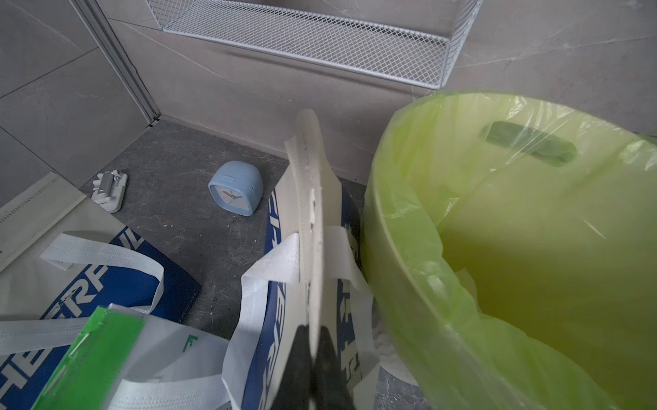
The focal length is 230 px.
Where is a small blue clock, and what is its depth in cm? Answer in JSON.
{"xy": [235, 192], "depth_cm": 44.2}
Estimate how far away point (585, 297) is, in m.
0.22
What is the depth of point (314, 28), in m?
0.35
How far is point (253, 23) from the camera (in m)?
0.36
